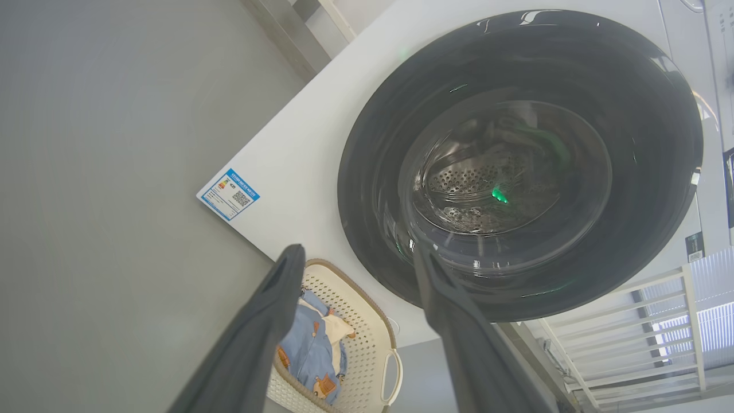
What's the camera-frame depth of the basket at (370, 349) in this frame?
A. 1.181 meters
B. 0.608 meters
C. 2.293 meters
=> B
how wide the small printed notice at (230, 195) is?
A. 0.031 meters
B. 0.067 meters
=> B
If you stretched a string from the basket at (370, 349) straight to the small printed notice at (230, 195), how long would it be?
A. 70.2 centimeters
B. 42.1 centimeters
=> B
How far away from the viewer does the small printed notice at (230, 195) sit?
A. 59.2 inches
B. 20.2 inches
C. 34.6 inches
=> B
